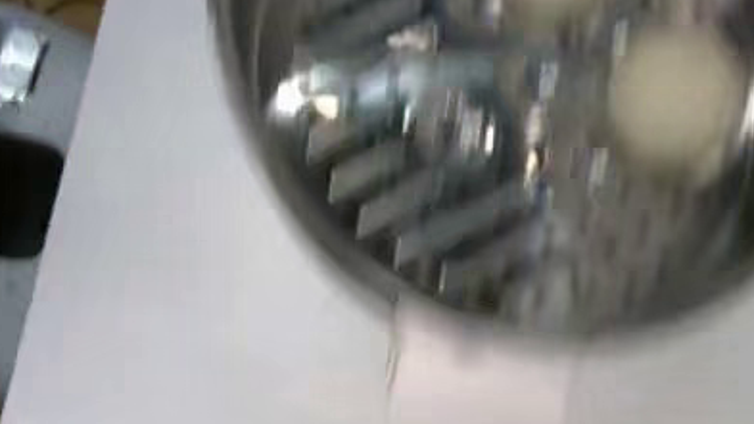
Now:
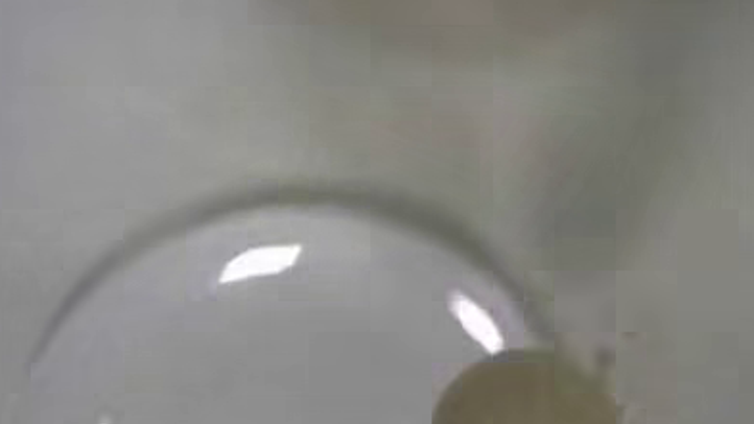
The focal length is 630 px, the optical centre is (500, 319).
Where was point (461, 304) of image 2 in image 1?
out of view
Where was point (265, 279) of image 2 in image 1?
out of view
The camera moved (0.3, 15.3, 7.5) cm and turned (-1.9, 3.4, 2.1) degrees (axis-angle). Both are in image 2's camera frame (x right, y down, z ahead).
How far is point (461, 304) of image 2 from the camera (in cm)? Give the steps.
In image 1: out of view, so can't triangulate
Depth by eye ≈ 37.5 cm
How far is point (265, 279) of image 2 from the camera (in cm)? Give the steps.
In image 1: out of view, so can't triangulate
Depth by eye ≈ 36.0 cm
